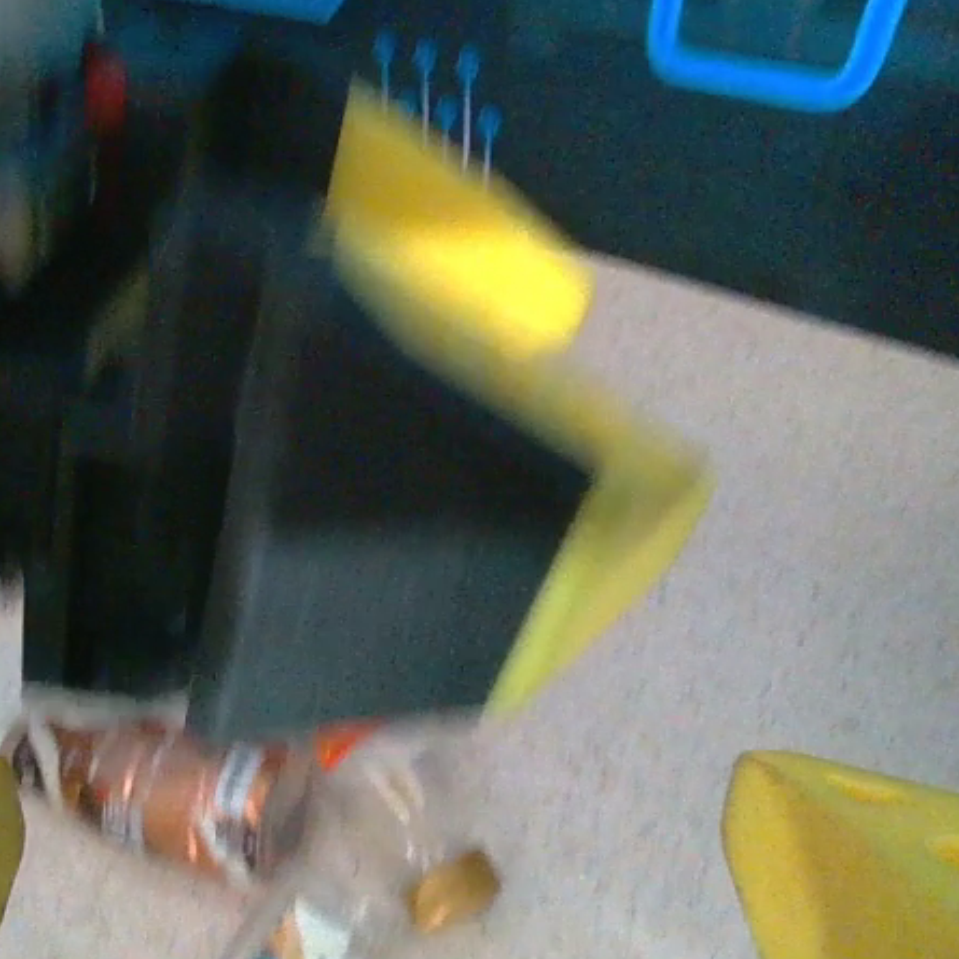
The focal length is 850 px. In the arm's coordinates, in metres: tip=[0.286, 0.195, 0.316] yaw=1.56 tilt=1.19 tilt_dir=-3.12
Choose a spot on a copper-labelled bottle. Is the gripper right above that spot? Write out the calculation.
Copper-labelled bottle: at (173, 787)
Going straight down, the gripper lands: below the picture
Offset right in the picture: about -0.102 m
Offset up in the picture: about 0.104 m
Picture right, in the arm's axes = (cos(yaw), sin(yaw)) = (cos(1.56), sin(1.56)) = (0.011, 1.000)
Picture up, in the arm's axes = (-sin(yaw), cos(yaw)) = (-1.000, 0.011)
Move = offset right * picture right + offset up * picture up = -0.102 * (0.011, 1.000) + 0.104 * (-1.000, 0.011) = (-0.105, -0.101) m
Target = tip + move = (0.286, 0.195) + (-0.105, -0.101) = (0.181, 0.094) m
Length of the move = sqrt((-0.105)^2 + (-0.101)^2) = 0.146 m
Lined up (within 0.02 m)? 0.146 >= 0.02, so no
